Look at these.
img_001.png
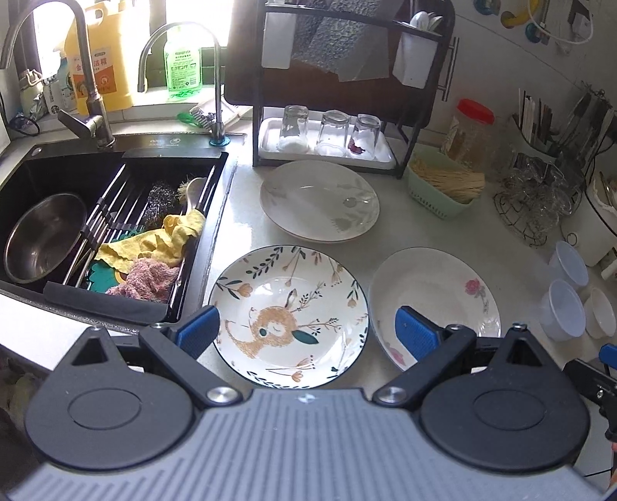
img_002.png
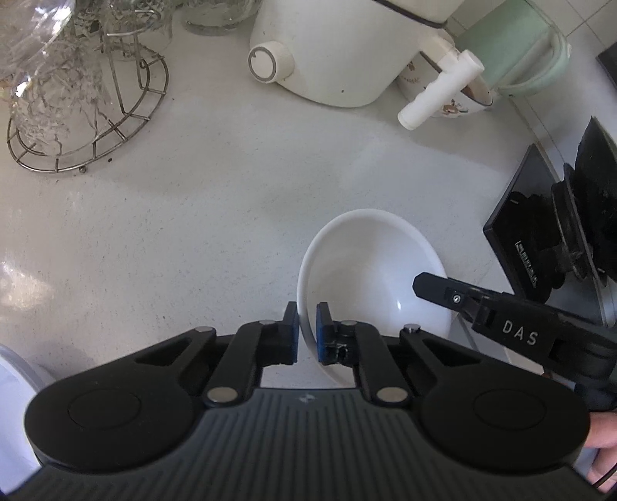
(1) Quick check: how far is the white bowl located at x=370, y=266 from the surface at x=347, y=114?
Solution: I get 16.9 cm.
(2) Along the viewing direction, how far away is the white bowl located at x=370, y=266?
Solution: About 20.3 cm from the camera.
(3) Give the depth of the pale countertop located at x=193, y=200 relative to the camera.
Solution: Somewhere near 19.5 cm.
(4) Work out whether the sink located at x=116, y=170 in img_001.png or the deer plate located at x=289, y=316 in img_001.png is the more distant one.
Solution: The sink is further away.
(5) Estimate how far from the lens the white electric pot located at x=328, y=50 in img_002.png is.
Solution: It's roughly 20.0 cm from the lens.
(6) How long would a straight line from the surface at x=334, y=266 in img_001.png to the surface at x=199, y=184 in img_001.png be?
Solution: About 33.6 cm.
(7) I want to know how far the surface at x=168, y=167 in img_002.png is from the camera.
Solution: It's roughly 19.5 cm from the lens.
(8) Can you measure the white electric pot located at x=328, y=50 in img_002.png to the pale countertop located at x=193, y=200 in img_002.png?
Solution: 16.2 cm or so.
